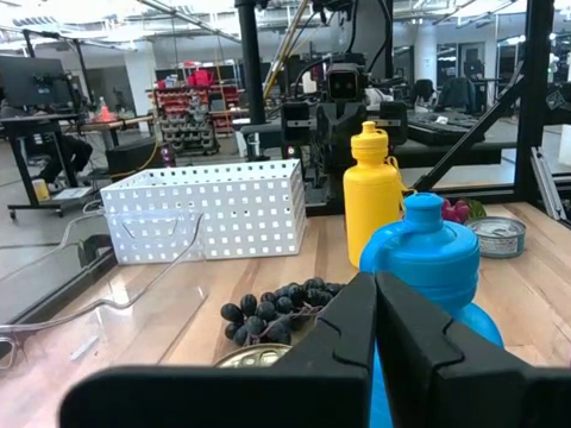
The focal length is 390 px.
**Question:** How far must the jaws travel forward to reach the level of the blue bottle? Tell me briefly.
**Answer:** Close to 44 mm.

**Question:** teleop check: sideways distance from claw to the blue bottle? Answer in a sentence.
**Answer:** That's 23 mm right.

